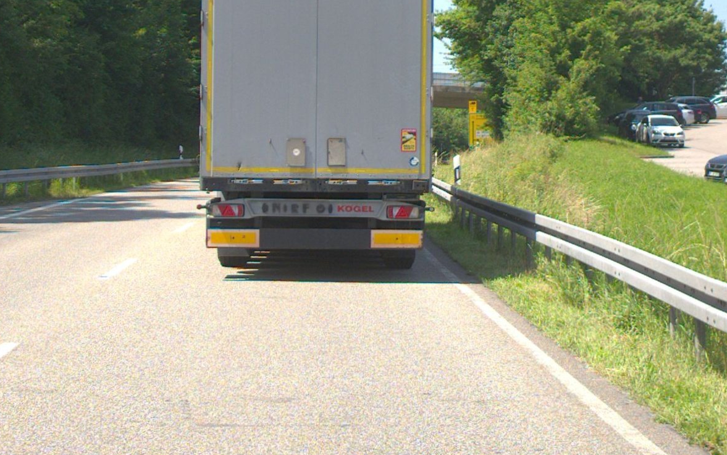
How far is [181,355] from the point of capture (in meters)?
15.3

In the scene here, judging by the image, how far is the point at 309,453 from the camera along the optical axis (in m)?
10.6

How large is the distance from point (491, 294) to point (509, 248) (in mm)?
7784

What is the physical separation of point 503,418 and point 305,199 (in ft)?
45.8

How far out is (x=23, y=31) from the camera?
218 ft

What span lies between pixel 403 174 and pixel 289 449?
11960 millimetres

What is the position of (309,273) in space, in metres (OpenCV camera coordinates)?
(-0.64, 0.53, 24.84)

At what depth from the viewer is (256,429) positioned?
1135 centimetres

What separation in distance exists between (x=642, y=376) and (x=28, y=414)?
4.18 m

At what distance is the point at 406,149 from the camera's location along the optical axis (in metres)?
22.5

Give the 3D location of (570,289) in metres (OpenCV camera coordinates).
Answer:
(2.08, 0.61, 21.42)

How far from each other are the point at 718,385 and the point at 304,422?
3.03 metres

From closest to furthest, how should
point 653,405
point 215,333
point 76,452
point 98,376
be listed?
1. point 76,452
2. point 653,405
3. point 98,376
4. point 215,333

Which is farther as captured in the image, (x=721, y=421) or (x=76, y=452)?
(x=721, y=421)

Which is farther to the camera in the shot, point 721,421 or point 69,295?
point 69,295

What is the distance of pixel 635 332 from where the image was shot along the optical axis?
16377mm

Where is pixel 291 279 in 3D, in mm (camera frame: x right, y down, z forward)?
(-804, 574, 23650)

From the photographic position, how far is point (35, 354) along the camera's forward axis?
592 inches

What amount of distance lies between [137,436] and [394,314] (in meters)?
8.34

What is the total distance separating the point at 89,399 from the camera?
12.6m

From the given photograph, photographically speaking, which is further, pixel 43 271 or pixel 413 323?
pixel 43 271

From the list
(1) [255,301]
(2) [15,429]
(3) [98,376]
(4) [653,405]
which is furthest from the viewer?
(1) [255,301]

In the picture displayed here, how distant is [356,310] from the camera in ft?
64.3
